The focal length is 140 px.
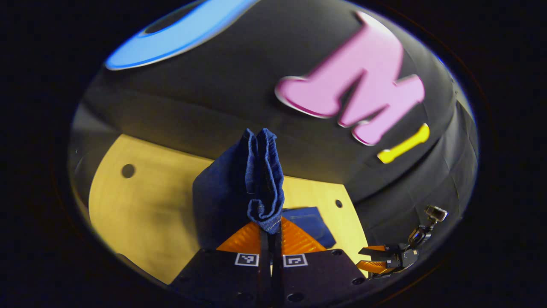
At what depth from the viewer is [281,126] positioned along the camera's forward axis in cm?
28.0

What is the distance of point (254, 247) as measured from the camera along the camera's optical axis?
76 mm

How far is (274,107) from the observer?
0.750ft

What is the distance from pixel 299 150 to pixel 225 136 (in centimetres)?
19.7

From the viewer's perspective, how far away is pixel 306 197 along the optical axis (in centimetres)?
56.3

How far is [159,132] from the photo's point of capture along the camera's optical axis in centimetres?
25.0

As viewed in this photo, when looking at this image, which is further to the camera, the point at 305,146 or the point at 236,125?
the point at 305,146

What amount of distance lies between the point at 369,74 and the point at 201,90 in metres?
0.278

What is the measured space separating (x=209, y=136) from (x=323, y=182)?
23.75 inches

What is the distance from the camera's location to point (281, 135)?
0.309m

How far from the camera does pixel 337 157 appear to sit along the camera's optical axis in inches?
16.63

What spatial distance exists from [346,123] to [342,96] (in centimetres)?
8.8

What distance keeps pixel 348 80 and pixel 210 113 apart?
0.253 metres

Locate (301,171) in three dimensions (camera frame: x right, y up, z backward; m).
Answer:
(0.097, -0.064, -0.530)

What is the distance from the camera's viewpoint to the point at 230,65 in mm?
142

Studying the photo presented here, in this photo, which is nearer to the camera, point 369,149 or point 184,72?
point 184,72

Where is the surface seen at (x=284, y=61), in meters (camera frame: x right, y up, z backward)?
(0.011, 0.147, -0.146)

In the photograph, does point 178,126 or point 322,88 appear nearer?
point 322,88

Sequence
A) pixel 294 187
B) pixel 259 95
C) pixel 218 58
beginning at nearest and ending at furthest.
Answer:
pixel 218 58
pixel 259 95
pixel 294 187

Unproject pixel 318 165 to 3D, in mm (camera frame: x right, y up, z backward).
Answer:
(148, -34, -475)

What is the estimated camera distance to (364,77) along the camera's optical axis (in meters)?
0.158

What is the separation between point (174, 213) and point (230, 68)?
1.288 ft

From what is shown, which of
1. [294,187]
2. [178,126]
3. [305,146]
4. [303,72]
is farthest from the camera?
[294,187]
